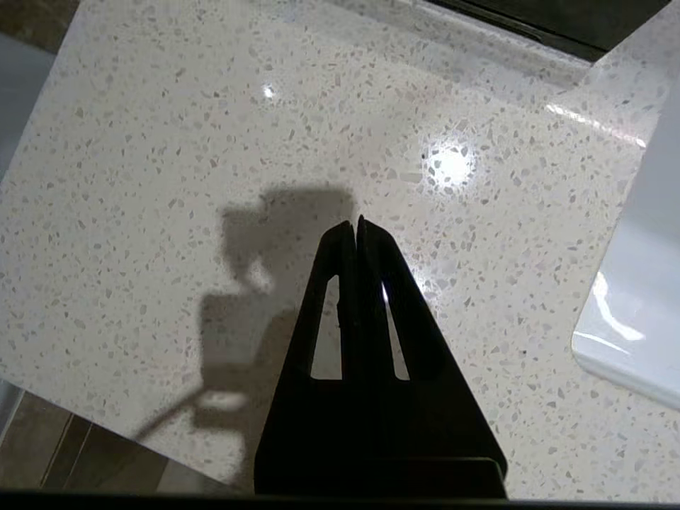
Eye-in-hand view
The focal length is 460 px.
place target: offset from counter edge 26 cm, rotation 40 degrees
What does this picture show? A black gripper points over a pale speckled countertop, with its shadow on the surface, a glossy white object at the right and a dark object at the top.
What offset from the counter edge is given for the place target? 26 cm
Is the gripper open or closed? The gripper is closed, with its fingertips together.
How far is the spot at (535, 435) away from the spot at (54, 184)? ~29.1 centimetres
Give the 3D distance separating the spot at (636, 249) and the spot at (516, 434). It comes to 11.7 centimetres.
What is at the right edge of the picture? a glossy white object with a rounded corner
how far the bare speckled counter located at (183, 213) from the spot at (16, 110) That's roughly 39.2 centimetres.
